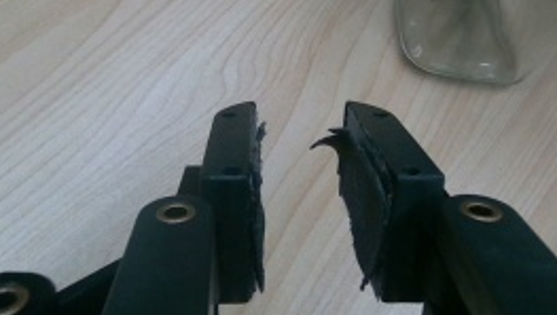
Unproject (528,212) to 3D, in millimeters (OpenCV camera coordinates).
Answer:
(116, 25, 215)

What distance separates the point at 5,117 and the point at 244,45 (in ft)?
0.371

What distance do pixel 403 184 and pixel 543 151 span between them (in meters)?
0.191

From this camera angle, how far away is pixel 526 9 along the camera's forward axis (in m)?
0.231

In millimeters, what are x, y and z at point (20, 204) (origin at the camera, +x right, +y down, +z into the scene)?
(-101, 18, 176)

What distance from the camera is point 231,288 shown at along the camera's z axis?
0.085 meters

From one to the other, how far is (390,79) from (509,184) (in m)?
0.076

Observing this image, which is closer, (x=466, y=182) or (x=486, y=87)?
(x=466, y=182)

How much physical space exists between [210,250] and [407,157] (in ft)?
0.131

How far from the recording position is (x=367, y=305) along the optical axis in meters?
0.183

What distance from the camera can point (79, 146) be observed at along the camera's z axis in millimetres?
191

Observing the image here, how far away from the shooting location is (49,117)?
0.194 metres

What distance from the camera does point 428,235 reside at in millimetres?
80

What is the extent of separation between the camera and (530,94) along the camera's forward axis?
0.249 meters

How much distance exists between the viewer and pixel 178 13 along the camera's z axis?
231mm

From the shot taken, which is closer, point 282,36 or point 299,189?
point 299,189

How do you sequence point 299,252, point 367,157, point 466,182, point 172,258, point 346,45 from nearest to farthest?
point 172,258, point 367,157, point 299,252, point 466,182, point 346,45

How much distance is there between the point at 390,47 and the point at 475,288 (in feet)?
0.663

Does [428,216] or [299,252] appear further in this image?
[299,252]

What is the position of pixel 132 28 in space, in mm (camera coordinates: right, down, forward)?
(-72, -64, 223)

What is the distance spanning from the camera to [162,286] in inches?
2.37

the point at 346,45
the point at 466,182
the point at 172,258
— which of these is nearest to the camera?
the point at 172,258

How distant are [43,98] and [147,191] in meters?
0.064
